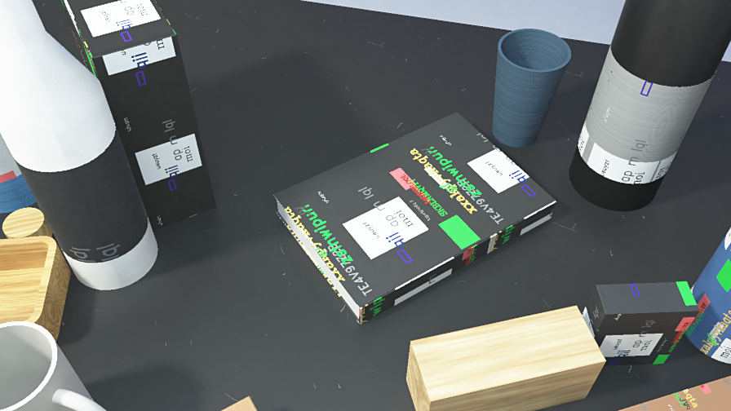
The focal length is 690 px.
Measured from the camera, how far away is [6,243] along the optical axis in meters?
0.590

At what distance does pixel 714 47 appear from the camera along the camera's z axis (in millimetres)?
532

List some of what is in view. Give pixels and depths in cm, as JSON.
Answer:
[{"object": "block", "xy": [506, 364], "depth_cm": 49.4}, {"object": "box", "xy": [146, 102], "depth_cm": 54.9}, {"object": "cup", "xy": [526, 86], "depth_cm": 66.2}, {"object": "cylinder", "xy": [26, 224], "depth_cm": 62.6}]

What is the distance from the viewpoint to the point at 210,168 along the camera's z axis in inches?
27.85

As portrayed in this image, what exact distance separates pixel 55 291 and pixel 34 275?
0.049 metres

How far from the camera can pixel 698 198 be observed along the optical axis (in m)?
0.687

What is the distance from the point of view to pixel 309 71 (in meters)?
0.815

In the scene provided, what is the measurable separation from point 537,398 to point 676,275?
0.668ft

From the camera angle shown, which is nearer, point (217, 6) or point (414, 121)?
point (414, 121)

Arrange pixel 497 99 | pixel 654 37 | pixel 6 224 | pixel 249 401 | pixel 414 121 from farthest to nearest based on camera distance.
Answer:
pixel 414 121, pixel 497 99, pixel 6 224, pixel 654 37, pixel 249 401

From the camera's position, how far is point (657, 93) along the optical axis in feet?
1.856

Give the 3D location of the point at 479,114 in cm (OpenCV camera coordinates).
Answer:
(12.7, -10.2, 76.7)

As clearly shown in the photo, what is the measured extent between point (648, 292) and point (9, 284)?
534mm

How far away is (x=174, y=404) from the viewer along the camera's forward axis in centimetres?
53.7

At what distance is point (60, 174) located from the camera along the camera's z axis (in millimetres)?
498

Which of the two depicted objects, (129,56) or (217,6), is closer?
(129,56)

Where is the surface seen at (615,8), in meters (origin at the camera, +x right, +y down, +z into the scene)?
(0.763, -0.601, 2.093)

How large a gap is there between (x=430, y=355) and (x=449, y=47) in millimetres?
469
